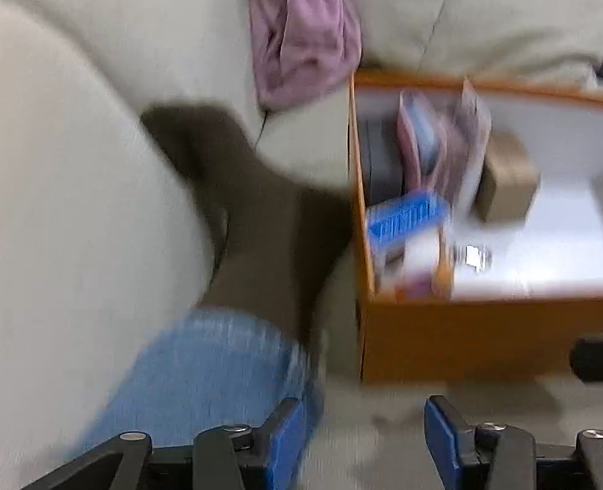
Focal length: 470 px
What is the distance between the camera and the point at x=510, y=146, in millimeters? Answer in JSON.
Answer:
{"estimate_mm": 380}
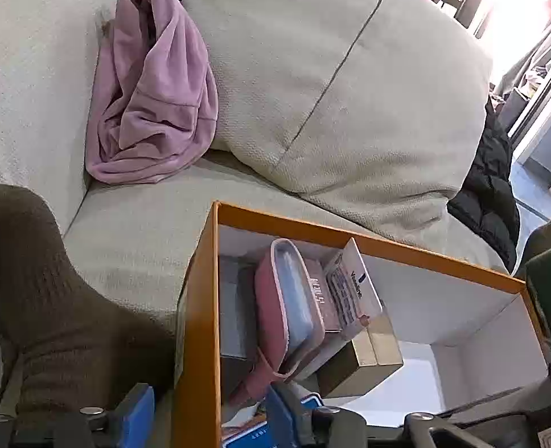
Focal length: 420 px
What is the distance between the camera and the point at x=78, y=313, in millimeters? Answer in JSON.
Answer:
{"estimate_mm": 239}
